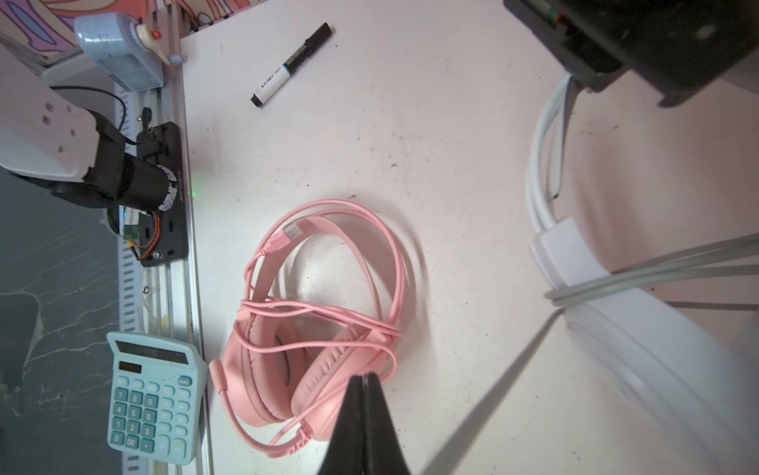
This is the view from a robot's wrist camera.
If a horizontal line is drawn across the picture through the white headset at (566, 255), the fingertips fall below it.
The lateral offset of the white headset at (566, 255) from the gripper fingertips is 114 millimeters right.
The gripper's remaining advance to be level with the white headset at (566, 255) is 65 millimeters.
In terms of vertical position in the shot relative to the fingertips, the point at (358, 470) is further down.
